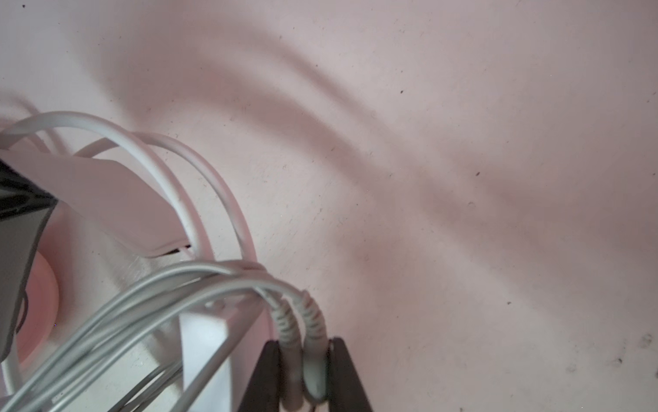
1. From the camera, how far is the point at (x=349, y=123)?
Looks like 19.0 centimeters.
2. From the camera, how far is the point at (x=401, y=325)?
Looks like 18.3 centimeters.
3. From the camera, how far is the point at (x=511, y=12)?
Looks like 17.8 centimeters.
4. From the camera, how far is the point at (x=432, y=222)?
Looks like 18.2 centimeters.
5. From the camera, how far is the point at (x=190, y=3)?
Looks like 20.8 centimeters.
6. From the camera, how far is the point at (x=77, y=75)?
Looks like 22.2 centimeters.
